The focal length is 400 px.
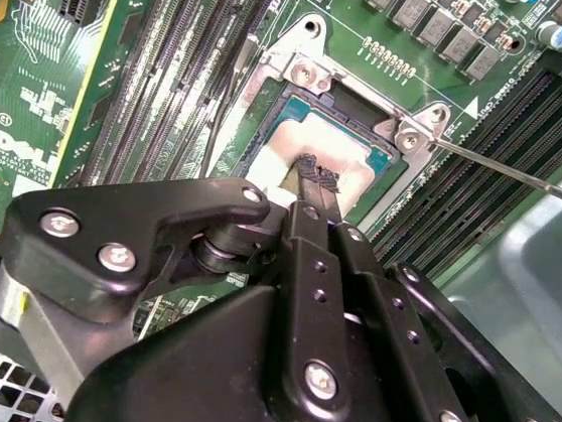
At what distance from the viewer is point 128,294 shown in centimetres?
6.7

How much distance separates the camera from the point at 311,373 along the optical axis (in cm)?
6.2

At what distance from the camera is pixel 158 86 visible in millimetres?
141

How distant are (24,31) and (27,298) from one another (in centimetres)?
11.0

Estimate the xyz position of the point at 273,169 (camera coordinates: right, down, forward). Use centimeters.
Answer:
(-0.3, -1.6, 15.2)

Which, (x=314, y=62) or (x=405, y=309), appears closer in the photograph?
(x=405, y=309)

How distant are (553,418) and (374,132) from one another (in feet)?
0.33

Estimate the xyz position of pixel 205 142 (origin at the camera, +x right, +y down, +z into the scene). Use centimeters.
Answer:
(-2.9, -2.6, 15.3)

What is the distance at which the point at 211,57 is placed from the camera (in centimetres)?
13.6

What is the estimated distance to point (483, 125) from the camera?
151mm

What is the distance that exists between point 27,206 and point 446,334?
0.325 feet

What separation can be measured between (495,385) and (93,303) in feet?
0.28

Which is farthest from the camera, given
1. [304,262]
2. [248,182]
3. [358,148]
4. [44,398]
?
[44,398]

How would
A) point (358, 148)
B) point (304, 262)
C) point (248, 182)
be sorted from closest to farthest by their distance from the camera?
point (304, 262) < point (248, 182) < point (358, 148)

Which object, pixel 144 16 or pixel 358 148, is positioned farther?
pixel 358 148

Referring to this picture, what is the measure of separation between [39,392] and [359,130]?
0.24 metres

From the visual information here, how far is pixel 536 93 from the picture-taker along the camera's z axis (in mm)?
140

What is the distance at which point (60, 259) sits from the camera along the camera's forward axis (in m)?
0.06

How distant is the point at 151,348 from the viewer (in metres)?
0.06

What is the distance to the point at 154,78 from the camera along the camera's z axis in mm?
139

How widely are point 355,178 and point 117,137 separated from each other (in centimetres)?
9.2

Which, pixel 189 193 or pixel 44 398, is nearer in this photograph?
pixel 189 193

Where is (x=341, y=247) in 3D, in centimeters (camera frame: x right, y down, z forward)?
(1.8, 1.0, 11.6)
